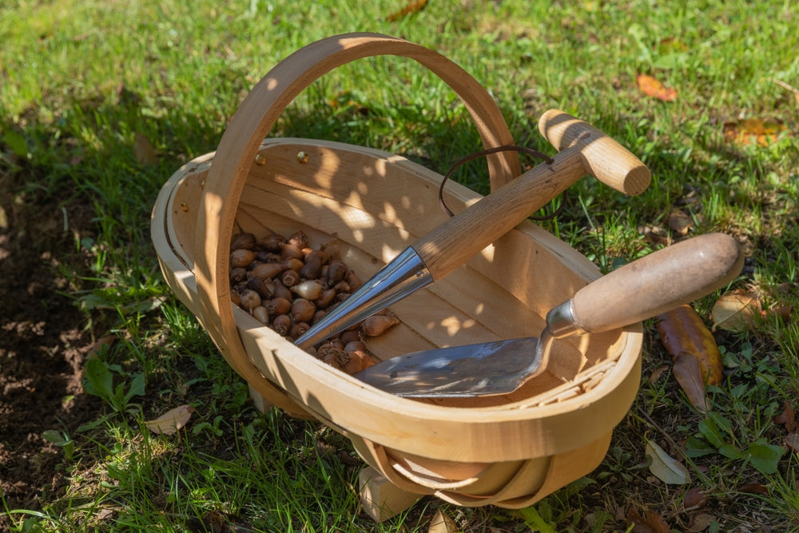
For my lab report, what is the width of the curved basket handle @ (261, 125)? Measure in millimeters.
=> 255 mm
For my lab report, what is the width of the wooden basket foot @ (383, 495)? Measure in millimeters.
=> 34 mm
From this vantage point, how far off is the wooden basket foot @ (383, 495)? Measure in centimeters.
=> 101.6 cm
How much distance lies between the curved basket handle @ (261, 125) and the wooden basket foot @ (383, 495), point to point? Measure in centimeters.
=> 33.3 cm
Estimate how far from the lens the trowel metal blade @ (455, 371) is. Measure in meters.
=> 1.022 m
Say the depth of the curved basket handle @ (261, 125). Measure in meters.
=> 0.921 m
